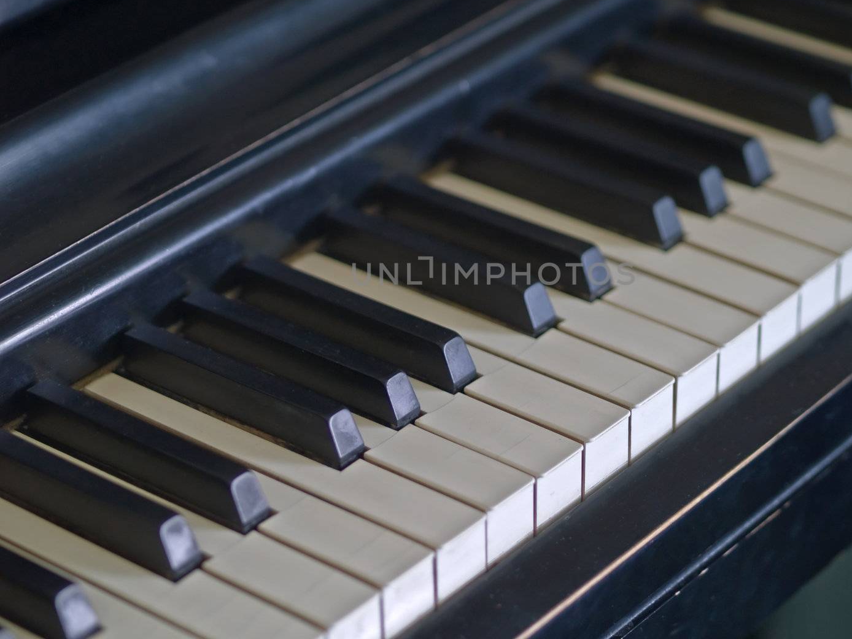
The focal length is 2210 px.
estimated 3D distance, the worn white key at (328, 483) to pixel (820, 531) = 8.3 in
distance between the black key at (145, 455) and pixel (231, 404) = 1.6 in
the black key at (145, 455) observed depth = 26.8 in
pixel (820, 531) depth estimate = 31.6 in
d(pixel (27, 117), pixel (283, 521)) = 6.4 in
